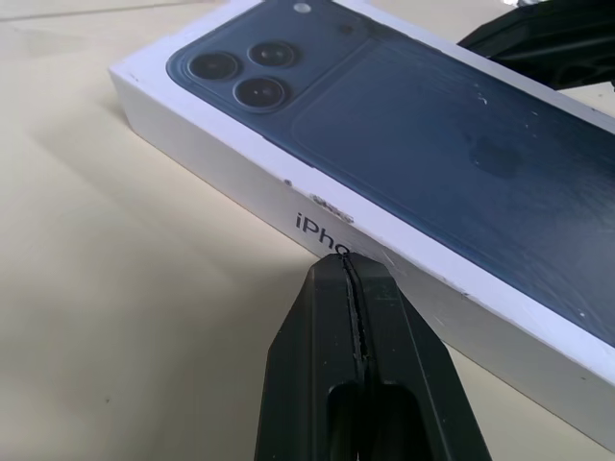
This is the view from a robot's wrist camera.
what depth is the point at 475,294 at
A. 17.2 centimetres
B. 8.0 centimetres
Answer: B
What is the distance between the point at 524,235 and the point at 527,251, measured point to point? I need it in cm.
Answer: 0.5 centimetres
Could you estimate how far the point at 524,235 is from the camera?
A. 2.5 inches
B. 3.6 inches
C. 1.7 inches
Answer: B
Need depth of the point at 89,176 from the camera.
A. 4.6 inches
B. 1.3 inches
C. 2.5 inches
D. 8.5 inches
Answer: A
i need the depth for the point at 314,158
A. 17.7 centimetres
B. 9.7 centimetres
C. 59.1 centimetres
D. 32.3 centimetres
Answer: B
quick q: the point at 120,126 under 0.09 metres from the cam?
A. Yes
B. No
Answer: B
